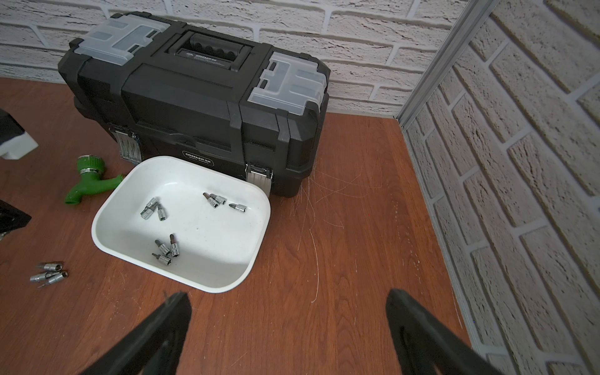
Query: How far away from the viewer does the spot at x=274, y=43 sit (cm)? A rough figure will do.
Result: Maybe 47 centimeters.
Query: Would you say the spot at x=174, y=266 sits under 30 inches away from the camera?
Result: yep
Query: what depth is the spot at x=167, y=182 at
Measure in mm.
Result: It's roughly 400 millimeters from the lens.
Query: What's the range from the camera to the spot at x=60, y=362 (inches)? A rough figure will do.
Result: Around 11 inches.
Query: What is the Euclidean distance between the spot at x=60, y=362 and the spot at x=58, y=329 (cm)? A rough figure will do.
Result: My estimate is 4 centimeters.
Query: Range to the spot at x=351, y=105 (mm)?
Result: Roughly 590 millimeters.
